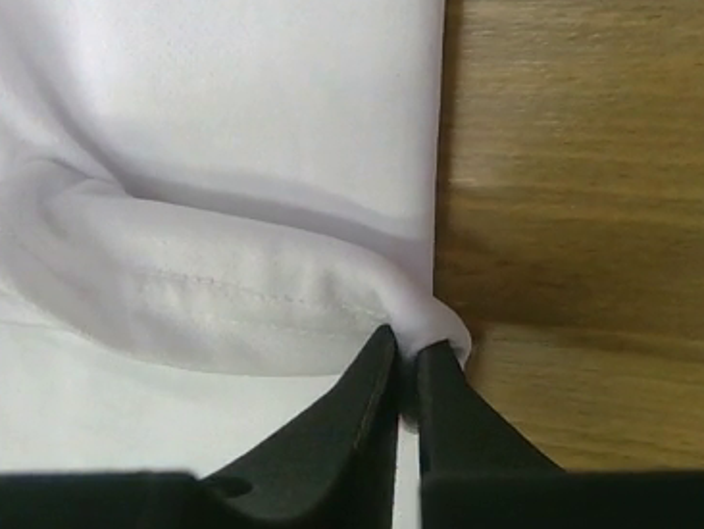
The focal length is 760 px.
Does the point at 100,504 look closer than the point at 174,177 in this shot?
Yes

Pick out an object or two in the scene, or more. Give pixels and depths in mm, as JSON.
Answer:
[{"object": "white t-shirt", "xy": [185, 10], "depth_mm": 150}]

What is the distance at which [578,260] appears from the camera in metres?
0.14

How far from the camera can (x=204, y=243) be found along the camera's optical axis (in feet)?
0.52

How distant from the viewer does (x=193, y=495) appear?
0.04 metres

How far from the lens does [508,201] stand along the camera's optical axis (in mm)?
145

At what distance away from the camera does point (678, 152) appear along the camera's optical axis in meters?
0.13

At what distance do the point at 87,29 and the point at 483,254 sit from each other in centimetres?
9.2

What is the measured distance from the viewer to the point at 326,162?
5.96 inches

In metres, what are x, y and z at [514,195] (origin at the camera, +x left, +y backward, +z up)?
(-0.032, -0.144, 0.013)

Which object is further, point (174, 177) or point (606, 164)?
point (174, 177)

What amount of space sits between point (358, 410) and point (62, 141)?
0.332 ft

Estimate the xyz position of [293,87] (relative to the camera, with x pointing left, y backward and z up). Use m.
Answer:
(0.011, -0.148, 0.034)

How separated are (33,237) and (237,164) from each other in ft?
0.15

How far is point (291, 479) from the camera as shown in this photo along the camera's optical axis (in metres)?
0.08

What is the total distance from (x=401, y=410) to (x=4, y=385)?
0.512 ft

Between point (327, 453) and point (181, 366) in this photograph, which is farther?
point (181, 366)

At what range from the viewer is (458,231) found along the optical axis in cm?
15.2
